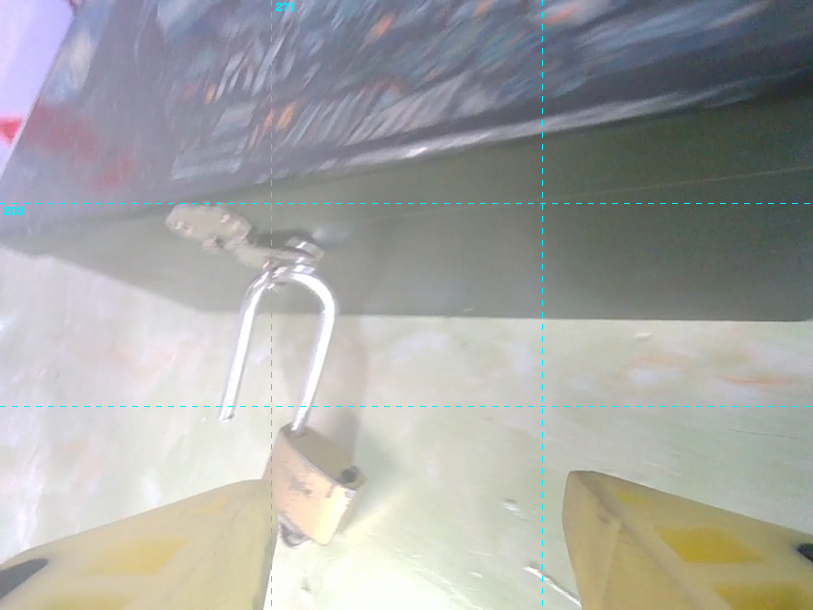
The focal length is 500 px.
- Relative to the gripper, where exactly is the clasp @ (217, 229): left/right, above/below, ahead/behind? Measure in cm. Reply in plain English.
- The arm brings its fingertips to the clasp @ (217, 229) by translating the gripper 4.4cm left, 4.2cm up and 3.5cm forward.
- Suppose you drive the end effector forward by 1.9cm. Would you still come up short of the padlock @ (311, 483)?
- Yep.
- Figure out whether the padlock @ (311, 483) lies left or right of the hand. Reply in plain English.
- Measured against the claw, the padlock @ (311, 483) lies left.
